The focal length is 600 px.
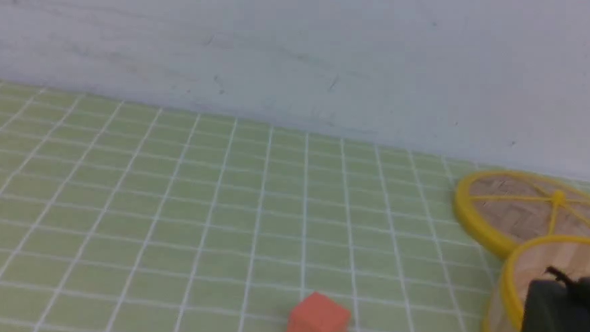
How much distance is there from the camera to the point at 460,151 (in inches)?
32.71

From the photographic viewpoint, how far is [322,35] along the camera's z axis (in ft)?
2.457

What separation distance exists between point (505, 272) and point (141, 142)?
16.86 inches

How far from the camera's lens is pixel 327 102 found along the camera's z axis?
795 mm

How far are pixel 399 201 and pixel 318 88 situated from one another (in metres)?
0.190

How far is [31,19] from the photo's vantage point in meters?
0.741

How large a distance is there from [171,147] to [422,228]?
303 millimetres

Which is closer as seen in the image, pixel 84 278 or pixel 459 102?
pixel 84 278

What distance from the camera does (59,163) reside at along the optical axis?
0.640 meters

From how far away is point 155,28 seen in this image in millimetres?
745

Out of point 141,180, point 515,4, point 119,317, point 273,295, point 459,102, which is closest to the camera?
point 119,317

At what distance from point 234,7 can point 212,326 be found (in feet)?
1.328

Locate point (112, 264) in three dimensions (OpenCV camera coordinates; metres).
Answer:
(-0.152, 0.083, 0.519)

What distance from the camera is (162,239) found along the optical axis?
1.841ft

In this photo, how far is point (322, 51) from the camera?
0.759 m

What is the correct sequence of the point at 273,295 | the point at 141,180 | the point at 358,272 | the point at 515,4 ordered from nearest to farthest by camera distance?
the point at 273,295
the point at 358,272
the point at 141,180
the point at 515,4

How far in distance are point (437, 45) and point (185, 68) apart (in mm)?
318

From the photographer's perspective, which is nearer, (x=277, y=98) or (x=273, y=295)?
(x=273, y=295)

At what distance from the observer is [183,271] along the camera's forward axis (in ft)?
1.725

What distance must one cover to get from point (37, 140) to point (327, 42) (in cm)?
35.0

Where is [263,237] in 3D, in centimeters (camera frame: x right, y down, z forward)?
(-3.1, 6.9, 59.1)

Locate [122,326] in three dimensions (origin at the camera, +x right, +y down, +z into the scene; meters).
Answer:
(-0.128, 0.120, 0.462)
